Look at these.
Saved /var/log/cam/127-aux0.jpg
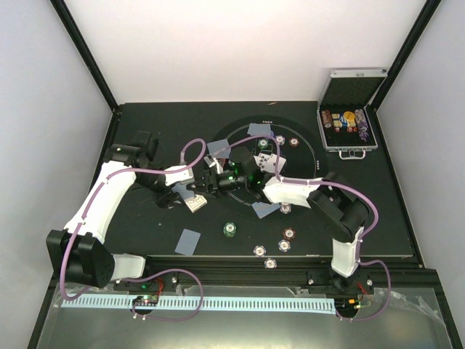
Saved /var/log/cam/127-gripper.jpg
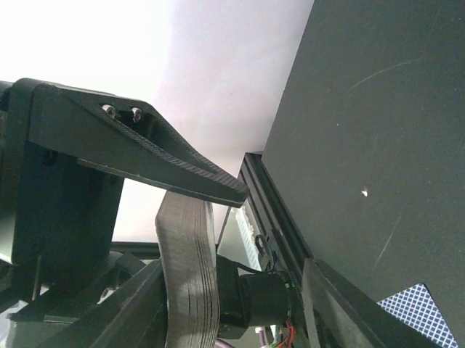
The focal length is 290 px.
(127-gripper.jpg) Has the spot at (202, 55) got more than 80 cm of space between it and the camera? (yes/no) no
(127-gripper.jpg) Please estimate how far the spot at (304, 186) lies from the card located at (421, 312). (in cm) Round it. roughly 20 cm
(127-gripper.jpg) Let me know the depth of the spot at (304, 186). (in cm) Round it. roughly 38 cm
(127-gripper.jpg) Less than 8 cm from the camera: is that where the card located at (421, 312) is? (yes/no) no
